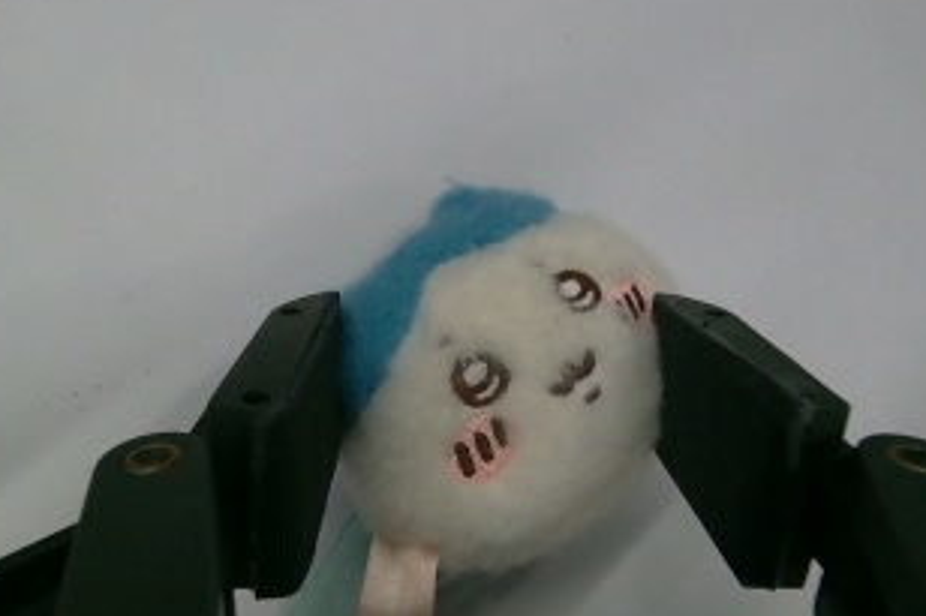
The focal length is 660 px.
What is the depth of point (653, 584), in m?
0.114
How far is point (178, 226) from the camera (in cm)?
13.3
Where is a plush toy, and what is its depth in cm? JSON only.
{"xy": [500, 383], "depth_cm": 8.9}
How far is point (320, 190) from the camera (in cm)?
13.9
